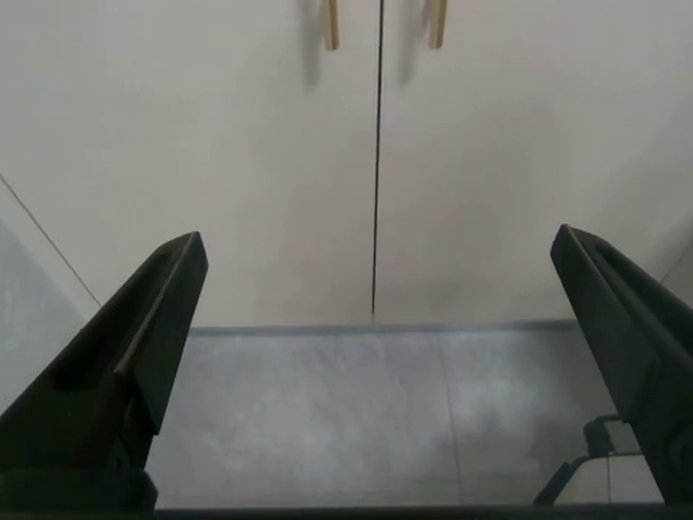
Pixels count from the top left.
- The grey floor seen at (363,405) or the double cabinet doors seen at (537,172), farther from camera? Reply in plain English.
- My answer is the grey floor.
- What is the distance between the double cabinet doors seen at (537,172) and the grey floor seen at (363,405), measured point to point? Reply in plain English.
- Around 418 millimetres.
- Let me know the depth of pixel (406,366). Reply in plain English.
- Close to 737 millimetres.
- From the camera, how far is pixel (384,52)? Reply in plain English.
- Depth: 375 millimetres.
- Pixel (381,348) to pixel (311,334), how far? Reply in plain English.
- I'd say 117 millimetres.
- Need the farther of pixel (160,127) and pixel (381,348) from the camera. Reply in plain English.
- Pixel (381,348) is farther.
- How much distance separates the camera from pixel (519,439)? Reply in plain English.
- That's 667 millimetres.
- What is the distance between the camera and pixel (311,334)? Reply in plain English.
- Estimated at 772 millimetres.
